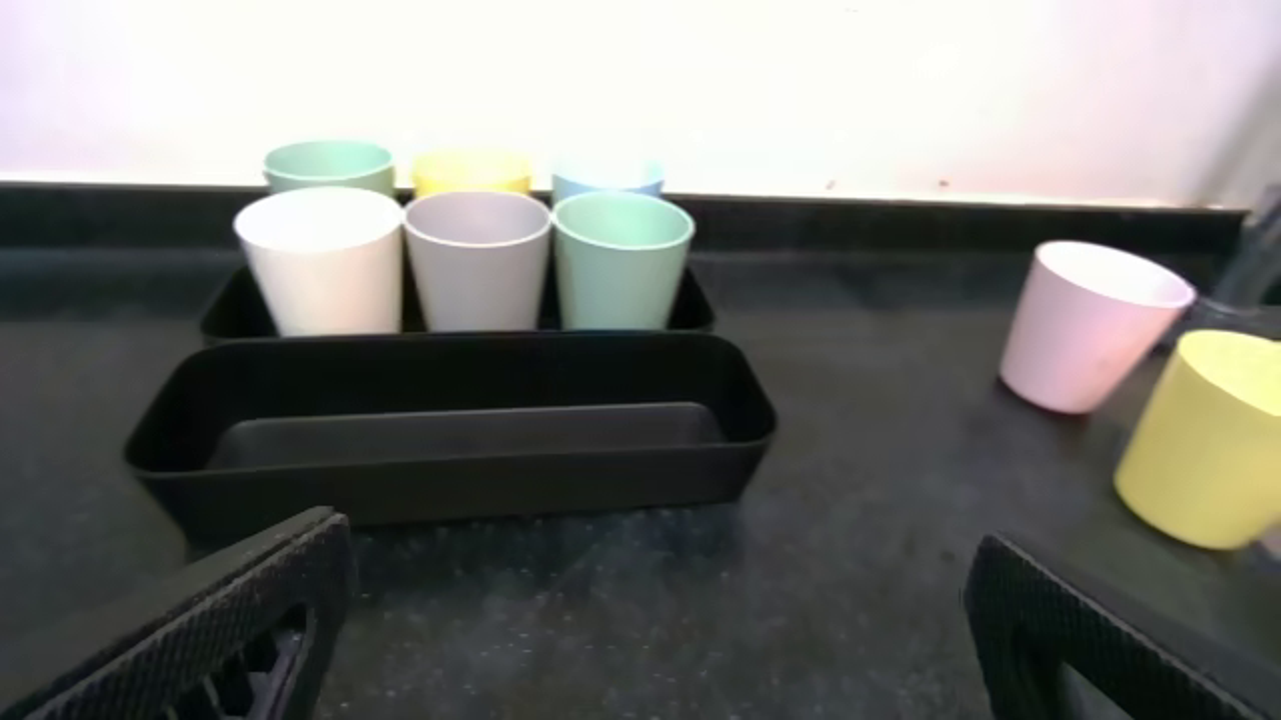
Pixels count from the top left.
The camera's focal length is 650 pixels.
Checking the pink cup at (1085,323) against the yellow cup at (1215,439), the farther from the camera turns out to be the pink cup.
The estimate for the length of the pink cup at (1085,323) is 10.8 cm.
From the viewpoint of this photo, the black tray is 33.6 cm away.
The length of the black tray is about 27.3 cm.
